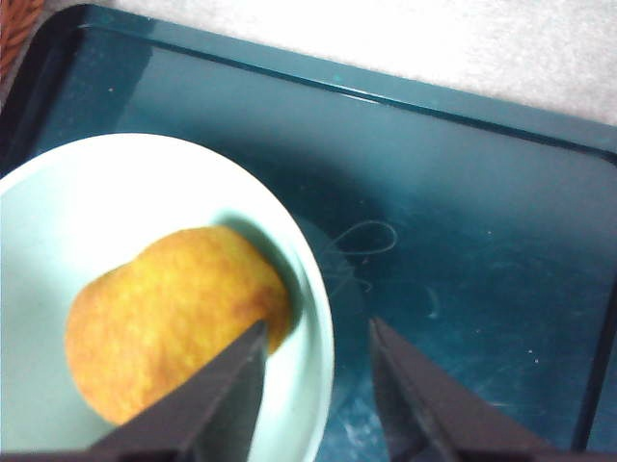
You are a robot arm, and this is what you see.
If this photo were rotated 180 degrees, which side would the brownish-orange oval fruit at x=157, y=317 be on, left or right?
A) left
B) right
B
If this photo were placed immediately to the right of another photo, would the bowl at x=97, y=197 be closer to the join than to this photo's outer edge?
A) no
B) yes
B
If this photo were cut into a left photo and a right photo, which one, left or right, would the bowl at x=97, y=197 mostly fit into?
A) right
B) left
B
